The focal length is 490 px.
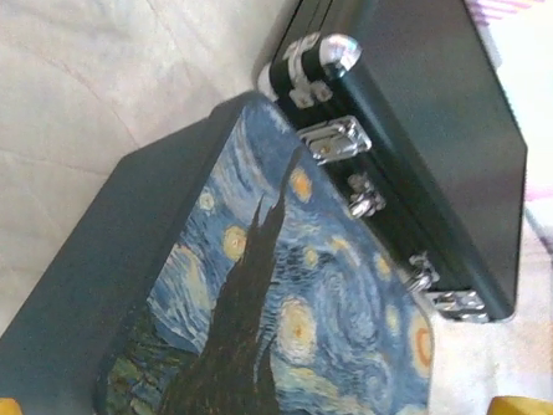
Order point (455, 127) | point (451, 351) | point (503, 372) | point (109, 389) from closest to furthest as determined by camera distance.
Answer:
1. point (109, 389)
2. point (455, 127)
3. point (451, 351)
4. point (503, 372)

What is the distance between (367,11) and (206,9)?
0.288ft

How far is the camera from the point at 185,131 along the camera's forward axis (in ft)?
0.61

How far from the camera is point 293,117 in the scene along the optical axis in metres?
0.29

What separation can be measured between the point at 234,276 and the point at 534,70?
51.8 centimetres

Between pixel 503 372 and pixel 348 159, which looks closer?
pixel 348 159

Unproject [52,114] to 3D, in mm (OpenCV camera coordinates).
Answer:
(-91, -37, 195)

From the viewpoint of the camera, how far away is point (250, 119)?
0.557 ft

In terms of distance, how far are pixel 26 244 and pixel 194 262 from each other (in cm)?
8.2

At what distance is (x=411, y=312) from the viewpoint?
0.25 meters

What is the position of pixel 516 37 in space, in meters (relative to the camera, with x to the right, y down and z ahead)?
(0.241, -0.170, 0.515)

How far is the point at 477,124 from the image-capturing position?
0.40m

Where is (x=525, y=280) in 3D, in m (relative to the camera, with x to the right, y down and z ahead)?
(0.348, 0.103, 0.696)

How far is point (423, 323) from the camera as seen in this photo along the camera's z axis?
25.4 cm

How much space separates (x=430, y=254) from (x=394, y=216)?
0.158ft

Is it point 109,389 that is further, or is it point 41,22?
point 41,22

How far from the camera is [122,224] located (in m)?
0.16

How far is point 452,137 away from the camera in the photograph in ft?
1.15

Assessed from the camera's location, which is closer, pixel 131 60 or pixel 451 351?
pixel 131 60

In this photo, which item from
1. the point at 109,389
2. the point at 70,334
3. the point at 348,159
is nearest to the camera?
the point at 109,389

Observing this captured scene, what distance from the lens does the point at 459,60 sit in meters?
0.38

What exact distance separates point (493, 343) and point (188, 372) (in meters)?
0.53

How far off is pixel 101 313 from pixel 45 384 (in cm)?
2.3
